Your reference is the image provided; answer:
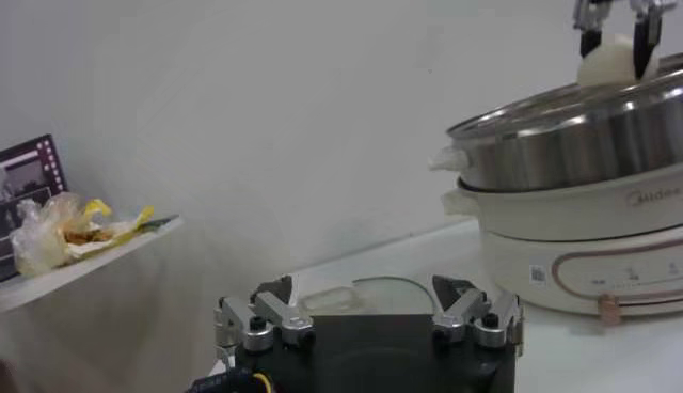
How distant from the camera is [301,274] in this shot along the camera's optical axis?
78.8cm

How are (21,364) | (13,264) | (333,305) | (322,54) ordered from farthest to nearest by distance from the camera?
(21,364) → (13,264) → (322,54) → (333,305)

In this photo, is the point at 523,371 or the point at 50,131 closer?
the point at 523,371

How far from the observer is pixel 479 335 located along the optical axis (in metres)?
0.157

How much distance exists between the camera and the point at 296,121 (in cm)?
76.7

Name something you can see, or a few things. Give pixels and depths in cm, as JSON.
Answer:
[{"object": "steamer wall", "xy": [576, 144], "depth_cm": 31.1}, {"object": "cover", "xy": [352, 294], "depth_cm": 51.6}]

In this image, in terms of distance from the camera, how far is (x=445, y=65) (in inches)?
27.76

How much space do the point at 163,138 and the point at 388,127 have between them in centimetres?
51.7

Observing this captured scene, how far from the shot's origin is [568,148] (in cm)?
31.7

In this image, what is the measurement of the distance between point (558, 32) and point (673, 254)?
1.724 ft

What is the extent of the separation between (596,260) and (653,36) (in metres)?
0.260

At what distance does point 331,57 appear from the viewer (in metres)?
0.728

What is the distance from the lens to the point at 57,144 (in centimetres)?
85.0

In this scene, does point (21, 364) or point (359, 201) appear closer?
point (359, 201)

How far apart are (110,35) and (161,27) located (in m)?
0.125

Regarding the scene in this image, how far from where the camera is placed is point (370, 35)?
709 mm

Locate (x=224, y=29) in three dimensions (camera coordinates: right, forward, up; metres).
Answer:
(-0.248, 0.742, 0.366)

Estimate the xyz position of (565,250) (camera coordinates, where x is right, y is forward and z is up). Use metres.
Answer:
(0.225, 0.352, -0.048)
